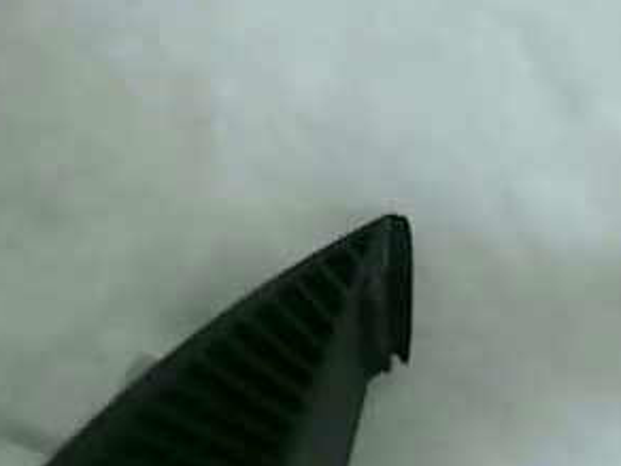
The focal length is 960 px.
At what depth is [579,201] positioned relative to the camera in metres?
0.120

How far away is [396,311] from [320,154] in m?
0.023

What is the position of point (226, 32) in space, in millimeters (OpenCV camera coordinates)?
(-11, -26, 124)

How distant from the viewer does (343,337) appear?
0.354 feet

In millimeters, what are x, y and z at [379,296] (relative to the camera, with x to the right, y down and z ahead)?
(8, 7, 113)

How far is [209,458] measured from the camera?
0.306 ft

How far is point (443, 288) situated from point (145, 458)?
48 mm

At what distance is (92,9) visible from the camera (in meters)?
0.127

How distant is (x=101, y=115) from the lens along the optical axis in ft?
0.430

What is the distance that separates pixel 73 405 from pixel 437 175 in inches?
2.08

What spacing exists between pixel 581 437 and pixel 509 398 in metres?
0.011

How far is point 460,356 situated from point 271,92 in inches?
1.69

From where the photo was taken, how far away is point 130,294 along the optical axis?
0.449 ft

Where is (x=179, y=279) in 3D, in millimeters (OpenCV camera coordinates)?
(-17, 6, 135)

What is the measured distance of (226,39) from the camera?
0.408ft

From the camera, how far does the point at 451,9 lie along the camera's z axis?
0.117m

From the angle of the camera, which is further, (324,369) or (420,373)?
(420,373)

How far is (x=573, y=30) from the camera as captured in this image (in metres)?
0.114

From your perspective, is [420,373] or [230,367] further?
[420,373]
